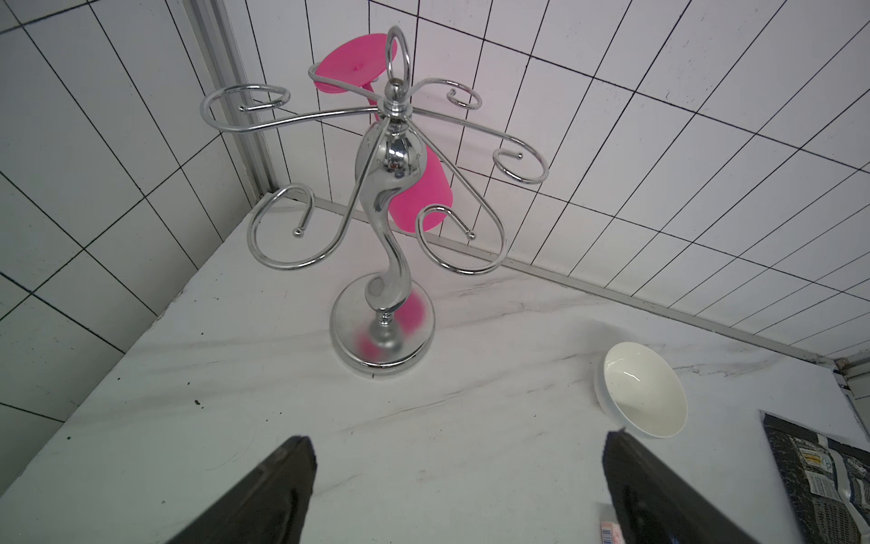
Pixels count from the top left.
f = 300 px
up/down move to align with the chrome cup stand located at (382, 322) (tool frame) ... 15.8 cm down.
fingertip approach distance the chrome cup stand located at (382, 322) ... 28.4 cm.
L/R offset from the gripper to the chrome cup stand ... 9.0 cm to the left.
